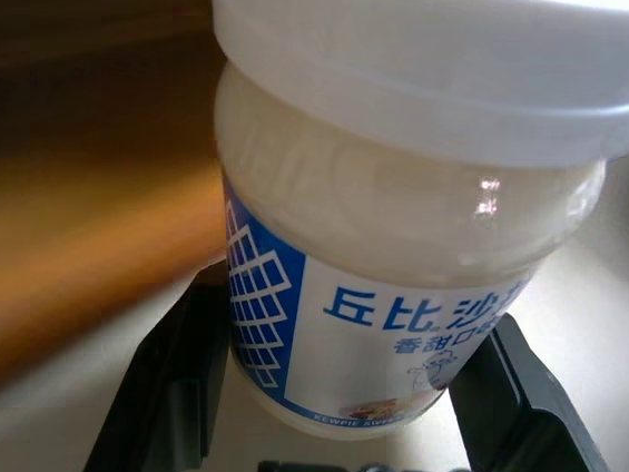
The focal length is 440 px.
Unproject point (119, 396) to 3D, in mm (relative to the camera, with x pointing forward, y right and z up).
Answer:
(65, -29, -24)

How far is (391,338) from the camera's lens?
63 mm

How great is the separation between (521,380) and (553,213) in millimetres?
31

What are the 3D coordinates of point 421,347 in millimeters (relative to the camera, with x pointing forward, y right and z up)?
(65, 16, -17)

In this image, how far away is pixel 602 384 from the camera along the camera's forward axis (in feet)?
0.433

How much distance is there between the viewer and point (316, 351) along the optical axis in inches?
2.69

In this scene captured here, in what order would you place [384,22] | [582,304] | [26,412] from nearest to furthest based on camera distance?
[384,22], [26,412], [582,304]

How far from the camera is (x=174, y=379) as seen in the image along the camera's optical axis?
0.224 feet

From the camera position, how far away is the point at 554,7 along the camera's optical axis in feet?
0.138

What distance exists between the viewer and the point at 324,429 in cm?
8.6

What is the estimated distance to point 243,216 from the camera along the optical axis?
2.45 inches

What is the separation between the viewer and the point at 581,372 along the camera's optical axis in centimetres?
13.4

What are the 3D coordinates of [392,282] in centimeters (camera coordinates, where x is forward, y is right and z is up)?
(5.6, 1.0, -0.6)

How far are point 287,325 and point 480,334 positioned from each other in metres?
0.030

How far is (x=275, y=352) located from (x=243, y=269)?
16mm

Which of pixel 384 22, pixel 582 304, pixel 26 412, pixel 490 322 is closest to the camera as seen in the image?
pixel 384 22

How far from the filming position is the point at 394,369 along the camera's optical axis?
0.068m

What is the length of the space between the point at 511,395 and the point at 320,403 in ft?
0.107

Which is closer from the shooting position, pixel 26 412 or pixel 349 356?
pixel 349 356

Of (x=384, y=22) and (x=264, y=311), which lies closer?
(x=384, y=22)

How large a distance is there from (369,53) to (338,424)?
67 mm

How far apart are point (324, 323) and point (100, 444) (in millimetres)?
36
